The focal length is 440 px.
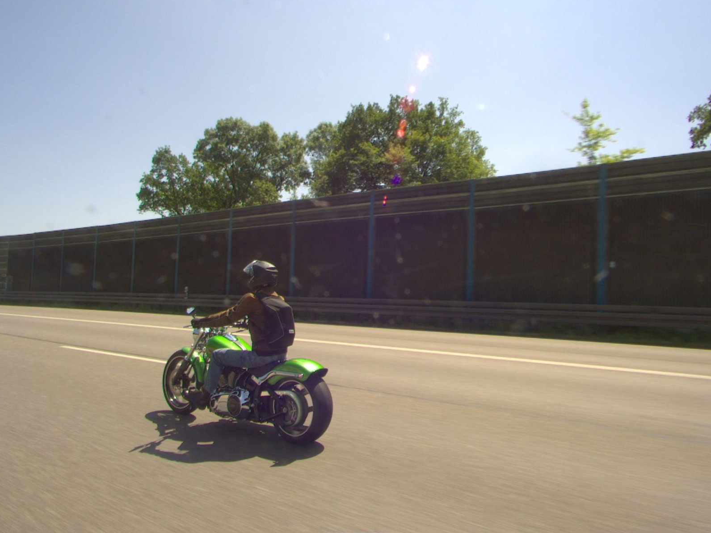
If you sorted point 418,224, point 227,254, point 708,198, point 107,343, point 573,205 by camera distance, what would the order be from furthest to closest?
point 227,254, point 418,224, point 573,205, point 708,198, point 107,343

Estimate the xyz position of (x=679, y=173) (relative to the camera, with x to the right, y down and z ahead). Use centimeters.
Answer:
(905, -251, 1216)

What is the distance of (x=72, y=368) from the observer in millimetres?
7506

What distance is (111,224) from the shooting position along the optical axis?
2744cm

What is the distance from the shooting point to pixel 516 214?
566 inches

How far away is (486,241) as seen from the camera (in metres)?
14.9

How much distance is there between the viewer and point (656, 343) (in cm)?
1058

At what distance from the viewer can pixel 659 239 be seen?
12.2 meters

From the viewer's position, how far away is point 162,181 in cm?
5237

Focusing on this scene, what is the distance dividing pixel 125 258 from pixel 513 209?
22279 millimetres

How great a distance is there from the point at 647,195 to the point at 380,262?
29.0 feet

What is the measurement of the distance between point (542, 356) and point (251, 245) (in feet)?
49.4

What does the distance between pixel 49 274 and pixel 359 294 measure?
25.2 m

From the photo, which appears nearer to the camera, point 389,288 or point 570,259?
point 570,259

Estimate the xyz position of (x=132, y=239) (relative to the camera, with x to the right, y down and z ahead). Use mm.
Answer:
(-13128, -1506, 26081)

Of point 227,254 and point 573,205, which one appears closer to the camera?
point 573,205

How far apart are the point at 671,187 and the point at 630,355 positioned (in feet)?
19.2

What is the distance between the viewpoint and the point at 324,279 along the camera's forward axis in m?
18.4

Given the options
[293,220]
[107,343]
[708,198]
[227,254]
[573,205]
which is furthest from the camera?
[227,254]

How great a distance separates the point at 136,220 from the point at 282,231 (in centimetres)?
1154

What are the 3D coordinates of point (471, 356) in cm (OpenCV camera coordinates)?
(234, 175, 878)

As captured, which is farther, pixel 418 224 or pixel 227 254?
pixel 227 254

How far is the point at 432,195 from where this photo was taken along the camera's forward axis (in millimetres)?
16132
